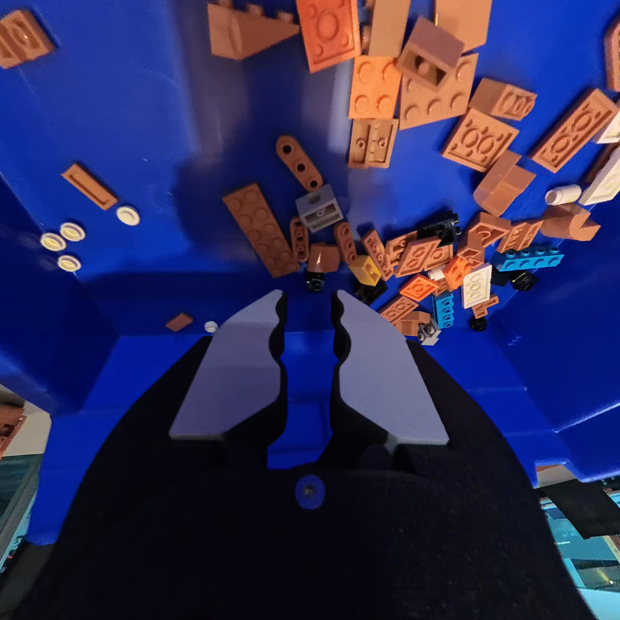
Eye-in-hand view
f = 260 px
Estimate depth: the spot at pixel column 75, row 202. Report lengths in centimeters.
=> 10.7 cm
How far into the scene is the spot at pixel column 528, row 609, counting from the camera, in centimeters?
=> 3.8 cm
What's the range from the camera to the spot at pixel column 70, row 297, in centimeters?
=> 13.1 cm
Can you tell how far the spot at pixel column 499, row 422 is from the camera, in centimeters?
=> 15.7 cm
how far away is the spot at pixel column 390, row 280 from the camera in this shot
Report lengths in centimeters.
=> 15.9 cm
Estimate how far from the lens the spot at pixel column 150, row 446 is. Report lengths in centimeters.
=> 6.0 cm
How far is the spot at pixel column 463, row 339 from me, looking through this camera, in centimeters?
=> 19.4 cm
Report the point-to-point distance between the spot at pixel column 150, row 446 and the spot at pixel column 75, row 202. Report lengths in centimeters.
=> 10.7 cm
